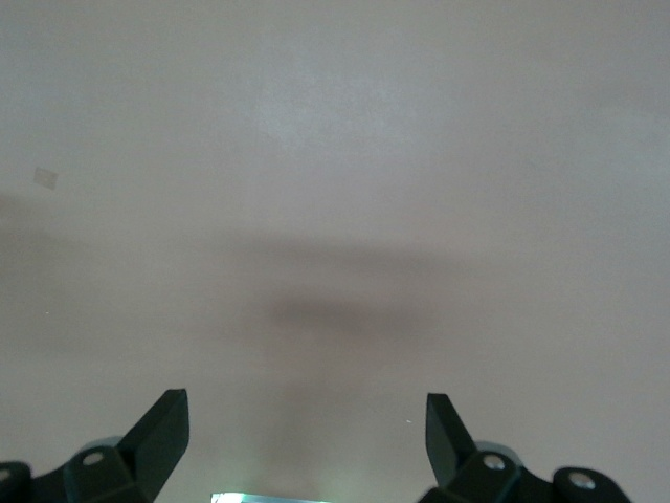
Please report the distance between the lens and the point at (354, 226).
The distance between the lens and the point at (354, 226) is 0.561 metres.
Next: the point at (608, 25) or the point at (166, 423), which is closer to the camera?
Between the point at (608, 25) and the point at (166, 423), the one more in the foreground is the point at (166, 423).
Estimate, in the real 3D scene, the distance from the point at (260, 443) to the point at (166, 423).
In the real scene, the point at (260, 443) and the point at (166, 423) are separated by 0.555 metres, point to point.
